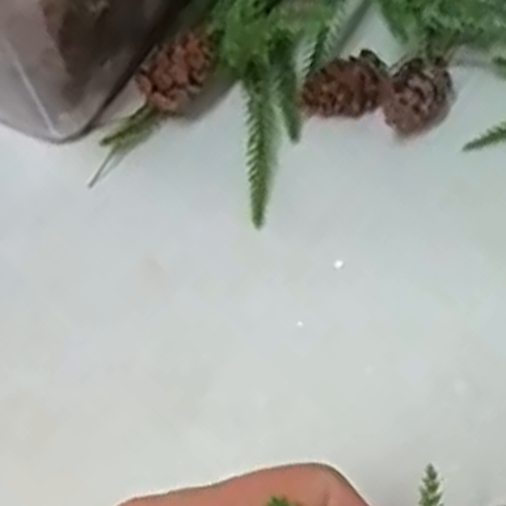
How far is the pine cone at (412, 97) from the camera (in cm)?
39.7
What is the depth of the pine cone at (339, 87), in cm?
40.2
